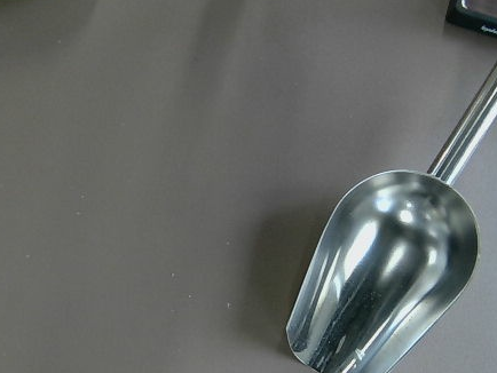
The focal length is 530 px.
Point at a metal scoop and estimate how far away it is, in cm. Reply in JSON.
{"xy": [395, 256], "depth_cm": 35.5}
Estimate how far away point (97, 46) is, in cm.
38.3
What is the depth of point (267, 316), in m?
0.365
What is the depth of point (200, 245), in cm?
36.9
